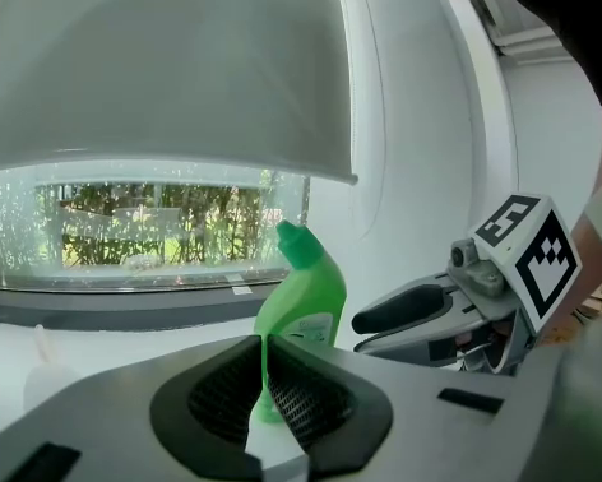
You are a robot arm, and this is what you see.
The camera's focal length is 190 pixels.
The spot at pixel x=357, y=143 is how far from the camera? A rough figure will do. Answer in a sentence. -> The depth of the spot at pixel x=357, y=143 is 0.36m.
Is the spot at pixel x=177, y=92 nearer the camera than the spot at pixel x=364, y=134 is? -> Yep
I want the depth gap: how far behind the spot at pixel x=239, y=144 is the spot at pixel x=97, y=228? A rough figure will do. Answer in a sentence. -> From the viewpoint, the spot at pixel x=97, y=228 is farther than the spot at pixel x=239, y=144 by approximately 0.12m.
